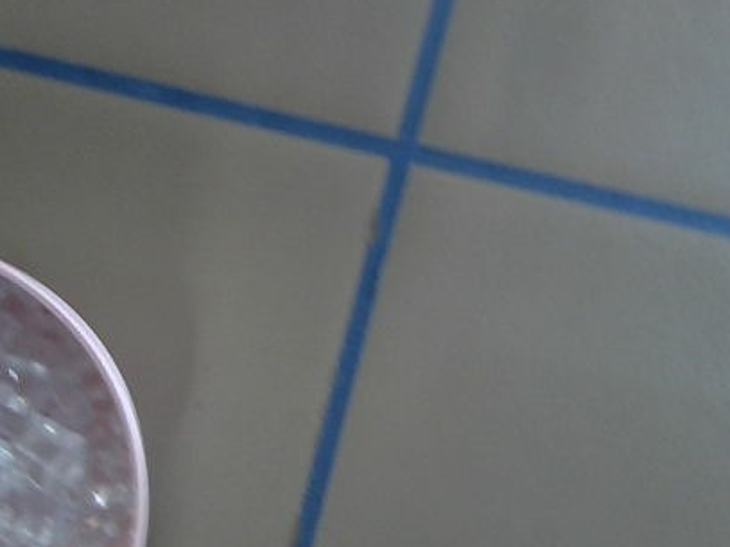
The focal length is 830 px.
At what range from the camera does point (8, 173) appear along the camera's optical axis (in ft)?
1.218

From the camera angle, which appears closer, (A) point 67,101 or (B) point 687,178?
(A) point 67,101

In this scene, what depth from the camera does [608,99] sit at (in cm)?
39.2

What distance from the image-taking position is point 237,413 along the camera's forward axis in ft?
1.277

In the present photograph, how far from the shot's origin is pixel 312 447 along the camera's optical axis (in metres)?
0.394

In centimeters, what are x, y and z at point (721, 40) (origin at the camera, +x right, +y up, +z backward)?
(16.7, 10.9, -39.5)

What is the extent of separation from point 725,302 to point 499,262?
0.360 feet

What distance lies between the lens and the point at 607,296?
1.313 ft

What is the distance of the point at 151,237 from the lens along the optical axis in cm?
37.9

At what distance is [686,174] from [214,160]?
22.1cm

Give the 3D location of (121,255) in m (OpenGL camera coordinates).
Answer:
(-0.113, 0.008, -0.378)

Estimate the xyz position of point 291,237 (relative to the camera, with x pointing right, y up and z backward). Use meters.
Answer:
(-0.034, 0.017, -0.385)

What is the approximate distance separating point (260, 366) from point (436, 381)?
0.083m

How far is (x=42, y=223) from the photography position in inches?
14.73

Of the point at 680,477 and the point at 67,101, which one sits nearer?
the point at 67,101

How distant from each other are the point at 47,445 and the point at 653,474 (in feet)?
0.912

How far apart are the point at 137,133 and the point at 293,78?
3.01 inches

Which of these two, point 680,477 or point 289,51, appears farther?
point 680,477

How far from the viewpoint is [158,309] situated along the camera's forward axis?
382 mm

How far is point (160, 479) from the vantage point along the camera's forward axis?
1.274 feet

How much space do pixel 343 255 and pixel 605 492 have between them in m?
0.169
